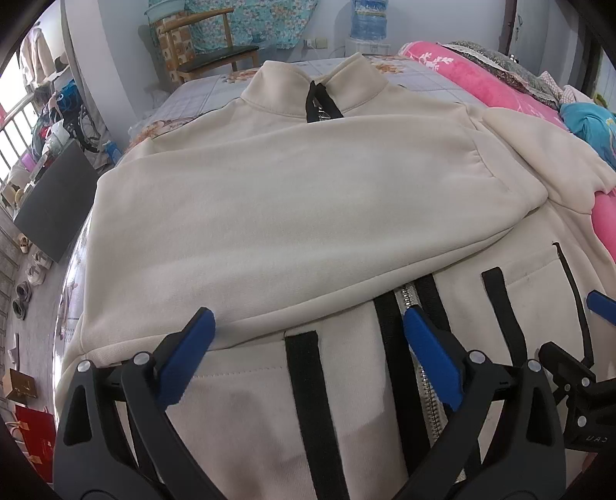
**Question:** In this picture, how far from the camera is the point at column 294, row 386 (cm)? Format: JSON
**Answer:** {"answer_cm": 9.5}

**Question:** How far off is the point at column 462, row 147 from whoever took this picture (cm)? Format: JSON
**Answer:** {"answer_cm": 16.5}

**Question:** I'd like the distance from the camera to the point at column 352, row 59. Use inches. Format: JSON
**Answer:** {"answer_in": 8.2}

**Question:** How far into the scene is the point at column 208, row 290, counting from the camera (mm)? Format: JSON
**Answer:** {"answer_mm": 113}

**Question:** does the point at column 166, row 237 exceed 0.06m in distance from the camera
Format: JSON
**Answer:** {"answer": true}

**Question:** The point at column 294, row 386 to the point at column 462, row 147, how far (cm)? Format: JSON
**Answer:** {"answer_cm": 22.0}

